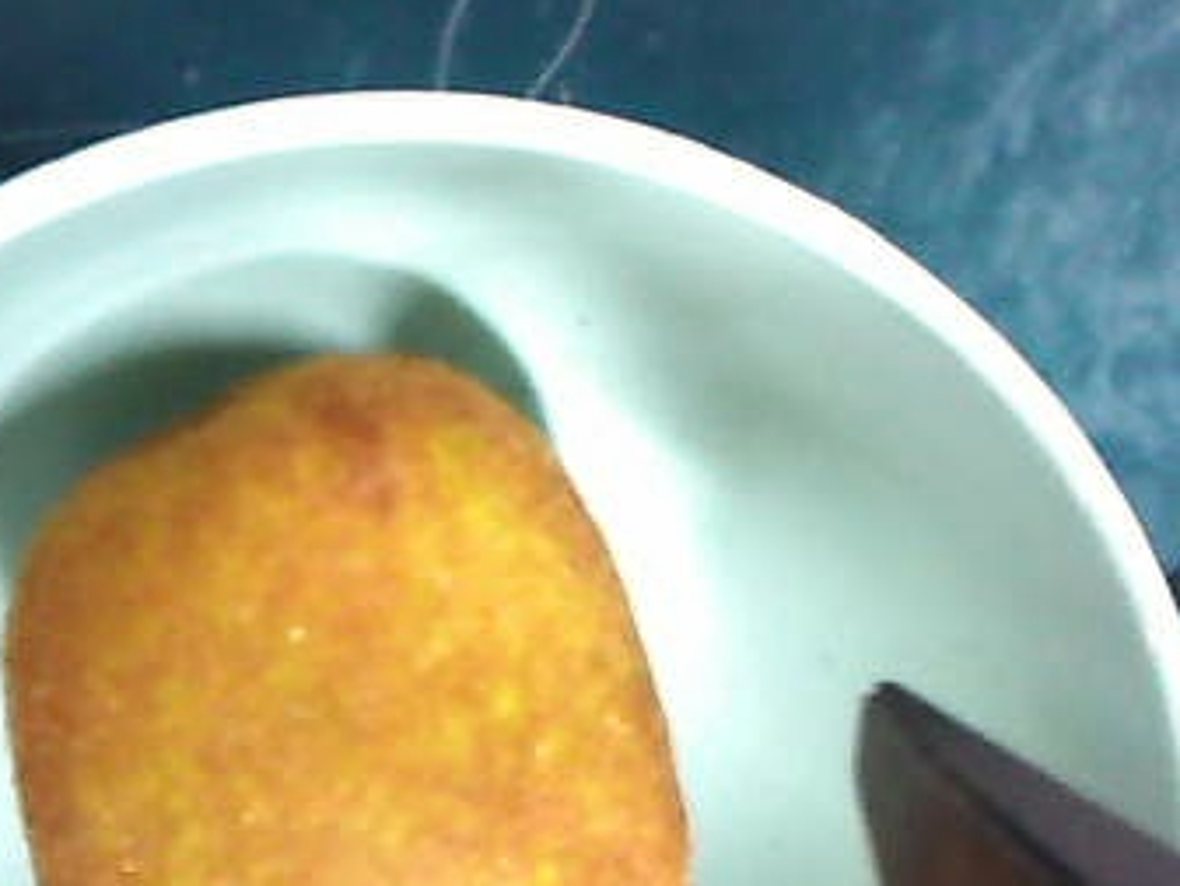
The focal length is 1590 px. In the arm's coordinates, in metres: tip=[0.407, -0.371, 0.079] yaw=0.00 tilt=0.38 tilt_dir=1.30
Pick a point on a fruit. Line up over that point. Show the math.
Fruit: pixel (348, 768)
Going straight down, the gripper lands at: (378, 738)
Offset right in the picture ≈ -0.003 m
Offset up in the picture ≈ -0.002 m
Picture right, in the arm's axes = (cos(yaw), sin(yaw)) = (cos(0.00), sin(0.00)) = (1.000, 0.000)
Picture up, in the arm's axes = (-sin(yaw), cos(yaw)) = (0.000, 1.000)
Move = offset right × picture right + offset up × picture up = -0.003 × (1.000, 0.000) + (-0.002) × (0.000, 1.000) = (-0.003, -0.002) m
Target = tip + move = (0.407, -0.371) + (-0.003, -0.002) = (0.404, -0.373) m
Distance to move = √((-0.003)² + (-0.002)²) = 0.004 m
Lined up before the move (within 0.02 m)? 0.004 < 0.02, so yes
